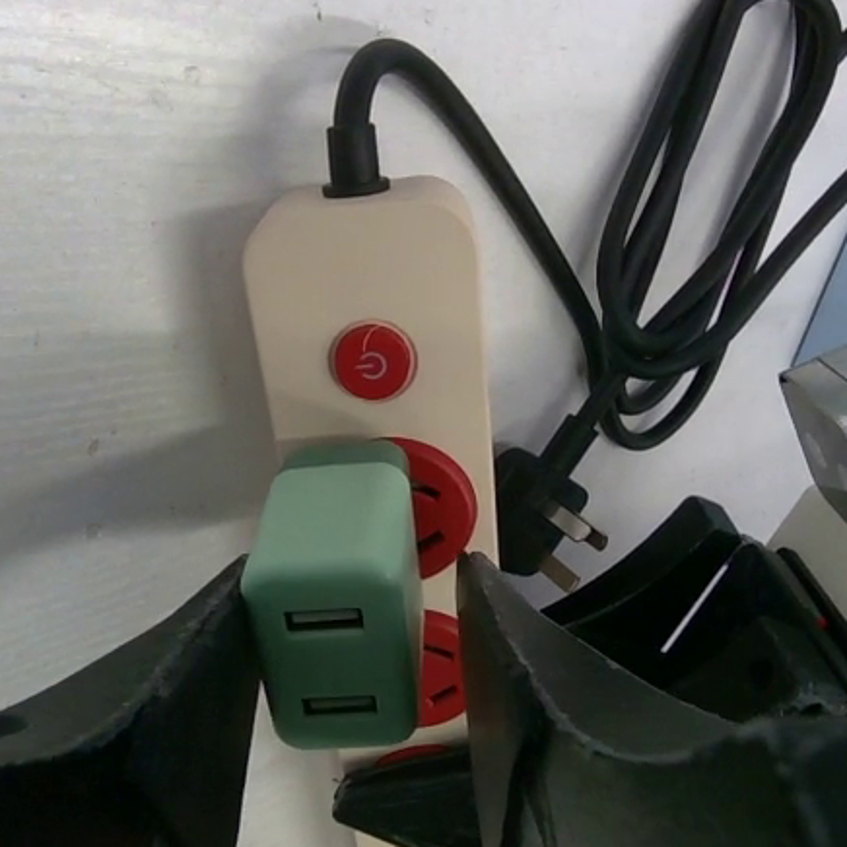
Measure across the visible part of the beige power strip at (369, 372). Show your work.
Real size ≈ 4.2 cm
Edges: (265, 380), (484, 365)
Size in the image = sqrt((484 - 265)^2 + (380 - 365)^2) = 220 px
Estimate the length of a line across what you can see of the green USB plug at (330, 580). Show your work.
Real size ≈ 5.5 cm
Edges: (316, 448), (348, 747)
Size in the image = sqrt((348 - 316)^2 + (747 - 448)^2) = 301 px
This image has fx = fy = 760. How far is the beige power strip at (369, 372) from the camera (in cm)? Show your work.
Depth = focal length * real size / size in the image = 760 * 4.2 / 220 = 14.5 cm
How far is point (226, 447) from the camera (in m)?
0.178
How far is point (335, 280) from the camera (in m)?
0.140
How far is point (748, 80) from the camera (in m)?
0.266
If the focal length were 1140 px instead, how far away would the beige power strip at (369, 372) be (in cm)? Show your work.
Depth = focal length * real size / size in the image = 1140 * 4.2 / 220 = 21.8 cm
